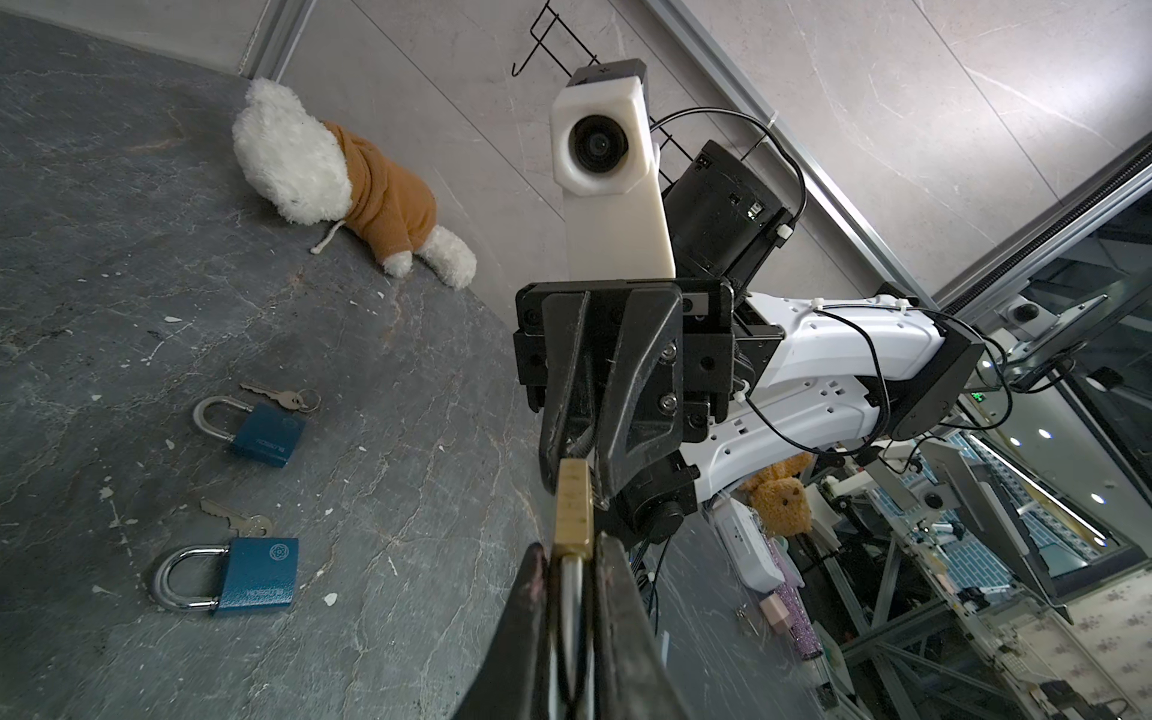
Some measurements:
The Euclidean distance from the key located at (254, 526) to the blue padlock located at (266, 438) measures 0.05 m.
The real-world width of the blue padlock located at (266, 438) is close to 0.03 m.
In camera coordinates, the key located at (254, 526) has a depth of 0.25 m.
